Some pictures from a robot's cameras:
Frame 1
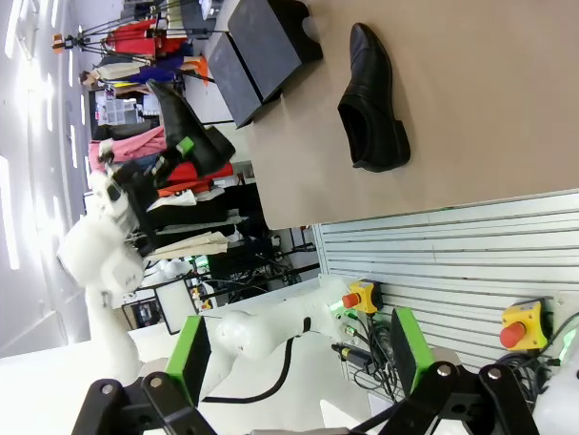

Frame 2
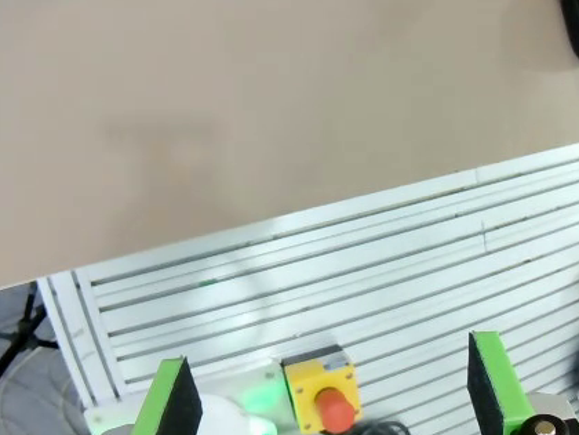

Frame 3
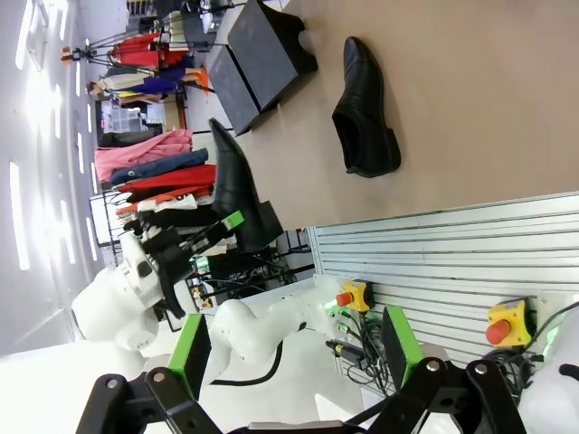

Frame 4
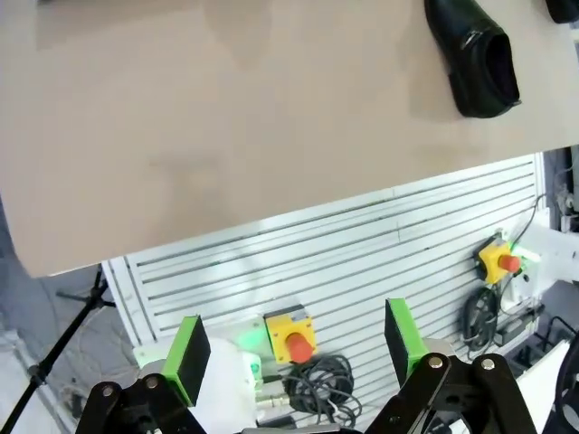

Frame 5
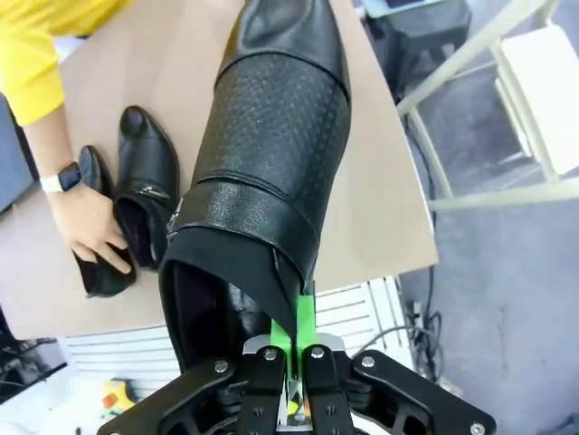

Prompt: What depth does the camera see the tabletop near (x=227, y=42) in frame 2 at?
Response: 37.5 cm from the camera.

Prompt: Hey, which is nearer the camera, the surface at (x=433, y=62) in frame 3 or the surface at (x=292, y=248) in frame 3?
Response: The surface at (x=433, y=62) in frame 3, it seems.

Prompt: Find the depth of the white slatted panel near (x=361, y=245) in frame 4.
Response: I'd say 59.7 cm.

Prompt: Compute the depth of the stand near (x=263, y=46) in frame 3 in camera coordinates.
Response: Somewhere near 72.6 cm.

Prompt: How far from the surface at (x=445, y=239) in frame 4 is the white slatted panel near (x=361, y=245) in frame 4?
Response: Roughly 20.4 cm in a straight line.

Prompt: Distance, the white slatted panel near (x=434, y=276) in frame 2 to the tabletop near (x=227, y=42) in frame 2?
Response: Roughly 38.2 cm in a straight line.

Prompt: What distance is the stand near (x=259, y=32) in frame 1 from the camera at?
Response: I'd estimate 74.6 cm.

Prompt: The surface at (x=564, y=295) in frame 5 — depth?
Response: It's roughly 109.5 cm from the lens.

